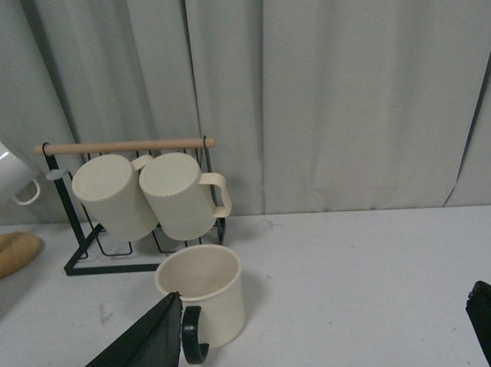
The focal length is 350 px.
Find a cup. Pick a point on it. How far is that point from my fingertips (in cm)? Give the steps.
Where the fingertips would meet: pixel (309, 294), depth ~ 10.0 cm
Cup: pixel (206, 286), depth ~ 45.0 cm
Forward = object depth - fingertip depth = 45.0 - 10.0 = 35.0 cm
Right of the fingertips ~ -10.5 cm
Down from the fingertips ~ 6.9 cm
Distance = sqrt(forward**2 + right**2 + down**2) = sqrt(35.0**2 + (-10.5)**2 + 6.9**2) = 37.2 cm
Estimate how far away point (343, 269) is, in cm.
51.4
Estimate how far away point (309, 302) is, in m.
0.459
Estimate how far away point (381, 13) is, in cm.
46.0
